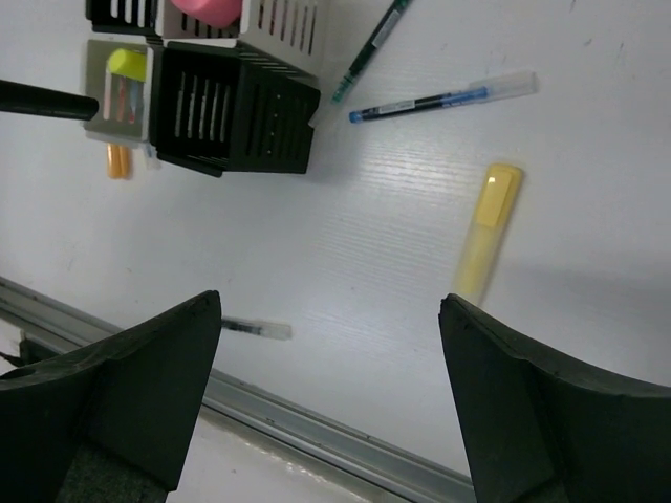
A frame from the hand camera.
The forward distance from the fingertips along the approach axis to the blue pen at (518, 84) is one hundred ninety-eight millimetres.
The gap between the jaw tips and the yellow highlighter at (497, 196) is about one hundred ninety-four millimetres.
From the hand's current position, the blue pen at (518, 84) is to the right.
